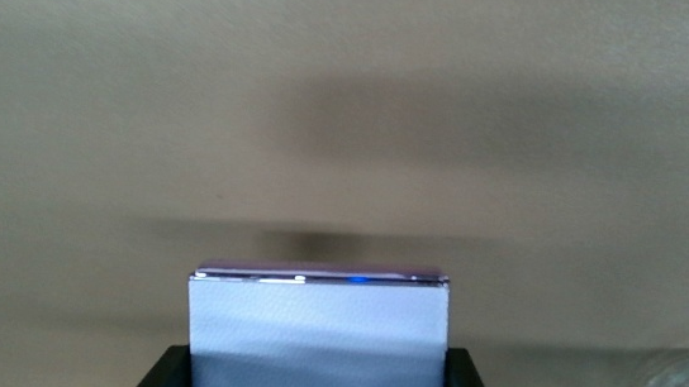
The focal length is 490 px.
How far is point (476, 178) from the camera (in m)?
0.184
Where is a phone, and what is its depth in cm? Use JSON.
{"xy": [319, 357], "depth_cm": 13.8}
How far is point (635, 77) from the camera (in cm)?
17.3
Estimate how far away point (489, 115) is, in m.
0.177
